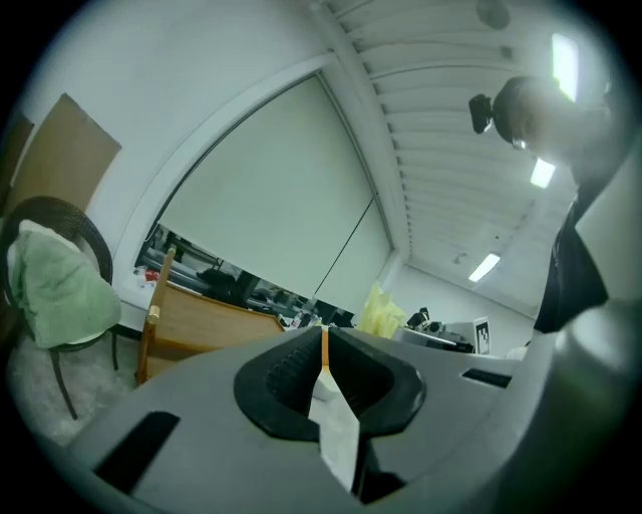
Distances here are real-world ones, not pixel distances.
Q1. Could you work out the distance between the spot at column 380, row 192 and the spot at column 198, row 206?
A1. About 224 centimeters.

Q2. I need to know if the spot at column 273, row 158 is closer than 80 centimeters to the camera. Answer yes or no.
A2. No.

Q3. Please report how much more distance separates the camera from the spot at column 311, row 182 than from the spot at column 303, row 143.
A3. About 20 centimeters.

Q4. What distance separates the spot at column 198, row 206 from the camera?
A4. About 80 centimeters.

Q5. How far is the spot at column 380, row 192 from me, looking through this camera?
A5. About 213 centimeters.

Q6. in the picture how much farther away the spot at column 224, row 286 is than the spot at column 203, row 328
A6. About 68 centimeters.

Q7. Distance, the spot at column 303, row 143 to the spot at column 311, row 182?
A7. About 36 centimeters.

